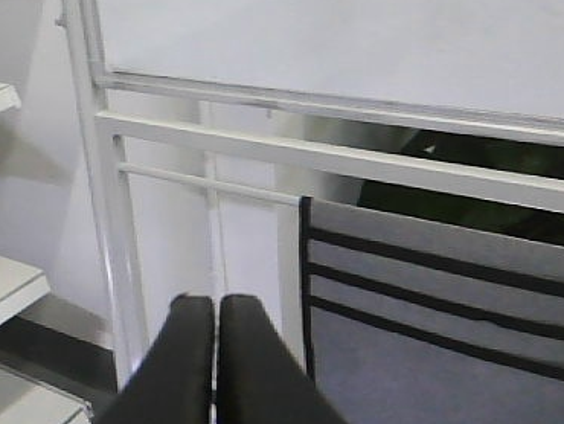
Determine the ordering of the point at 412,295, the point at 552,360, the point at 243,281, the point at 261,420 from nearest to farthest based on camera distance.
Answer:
1. the point at 261,420
2. the point at 552,360
3. the point at 412,295
4. the point at 243,281

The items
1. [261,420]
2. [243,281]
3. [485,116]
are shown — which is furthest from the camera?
[243,281]

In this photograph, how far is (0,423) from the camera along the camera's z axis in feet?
4.108

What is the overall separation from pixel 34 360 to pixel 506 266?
1.198 m

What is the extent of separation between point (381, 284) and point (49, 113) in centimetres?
83.2

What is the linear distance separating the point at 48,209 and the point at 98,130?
27.09 inches

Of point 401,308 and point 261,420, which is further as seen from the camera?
point 401,308

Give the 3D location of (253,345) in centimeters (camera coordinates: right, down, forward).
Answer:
(-0.4, 1.7, 9.9)

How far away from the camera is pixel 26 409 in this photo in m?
1.279

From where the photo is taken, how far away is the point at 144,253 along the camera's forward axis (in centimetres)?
135.1

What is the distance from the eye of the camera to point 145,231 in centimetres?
131.7

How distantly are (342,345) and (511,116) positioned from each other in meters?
0.283

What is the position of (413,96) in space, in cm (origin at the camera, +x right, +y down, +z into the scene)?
(10.6, -9.3, 61.6)

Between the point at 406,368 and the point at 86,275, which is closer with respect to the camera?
the point at 406,368

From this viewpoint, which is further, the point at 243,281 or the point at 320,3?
the point at 243,281

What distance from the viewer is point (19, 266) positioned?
3.897 feet

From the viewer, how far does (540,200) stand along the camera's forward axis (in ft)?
1.969

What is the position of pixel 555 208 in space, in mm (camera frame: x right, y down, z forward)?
(206, -4, 596)

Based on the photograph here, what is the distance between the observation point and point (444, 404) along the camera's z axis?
717mm

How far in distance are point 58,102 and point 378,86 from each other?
82.3 cm

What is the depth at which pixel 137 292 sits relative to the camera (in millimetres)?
915

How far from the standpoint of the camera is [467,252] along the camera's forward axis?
0.648 metres

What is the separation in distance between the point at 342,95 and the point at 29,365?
1154 mm
